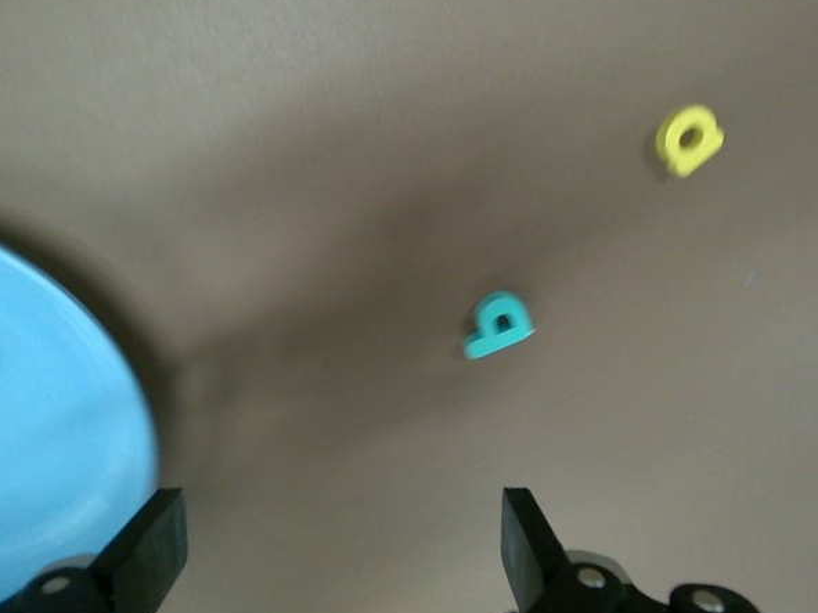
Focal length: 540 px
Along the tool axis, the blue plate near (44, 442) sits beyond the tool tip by 7.3cm.
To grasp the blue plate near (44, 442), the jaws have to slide left.
